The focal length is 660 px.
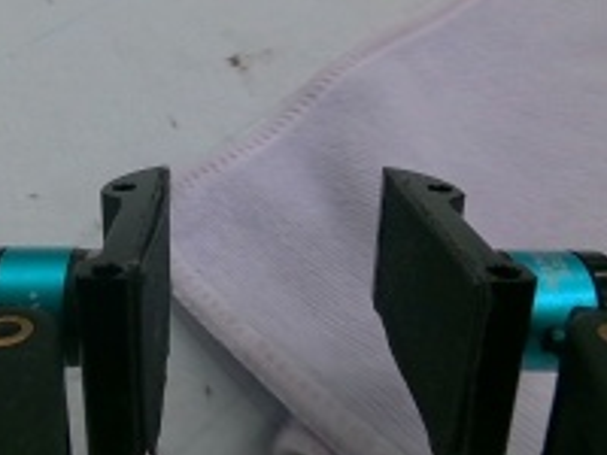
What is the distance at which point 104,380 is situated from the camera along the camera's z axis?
2.93 inches

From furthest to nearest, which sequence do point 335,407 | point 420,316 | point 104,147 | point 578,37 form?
point 578,37 > point 104,147 > point 335,407 > point 420,316

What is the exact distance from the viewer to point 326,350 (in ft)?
0.445

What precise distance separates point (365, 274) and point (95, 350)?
8.5 centimetres

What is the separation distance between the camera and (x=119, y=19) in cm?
17.5

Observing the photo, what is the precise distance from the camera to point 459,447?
0.275ft

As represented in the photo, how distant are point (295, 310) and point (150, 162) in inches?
1.94

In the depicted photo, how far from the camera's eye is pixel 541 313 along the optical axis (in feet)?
0.273

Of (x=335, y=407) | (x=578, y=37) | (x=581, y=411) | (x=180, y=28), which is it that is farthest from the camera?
(x=578, y=37)

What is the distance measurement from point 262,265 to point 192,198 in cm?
2.3

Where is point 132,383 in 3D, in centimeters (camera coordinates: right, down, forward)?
(-2.0, 1.8, 7.5)

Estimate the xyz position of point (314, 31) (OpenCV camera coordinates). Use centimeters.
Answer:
(0.3, -5.6, 18.6)

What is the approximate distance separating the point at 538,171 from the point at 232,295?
87 millimetres

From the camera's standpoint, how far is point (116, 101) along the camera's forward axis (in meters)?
0.161

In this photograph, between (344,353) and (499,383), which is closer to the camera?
(499,383)

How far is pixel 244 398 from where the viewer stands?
0.132 metres

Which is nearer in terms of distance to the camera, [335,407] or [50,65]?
[335,407]

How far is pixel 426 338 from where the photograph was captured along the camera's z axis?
0.091m

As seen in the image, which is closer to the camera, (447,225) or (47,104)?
(447,225)

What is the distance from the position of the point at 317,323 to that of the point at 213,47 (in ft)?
0.272

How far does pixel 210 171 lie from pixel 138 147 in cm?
1.9

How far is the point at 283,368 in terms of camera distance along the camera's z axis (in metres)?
0.135

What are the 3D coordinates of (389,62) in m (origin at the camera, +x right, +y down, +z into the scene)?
(0.023, -0.046, 0.186)
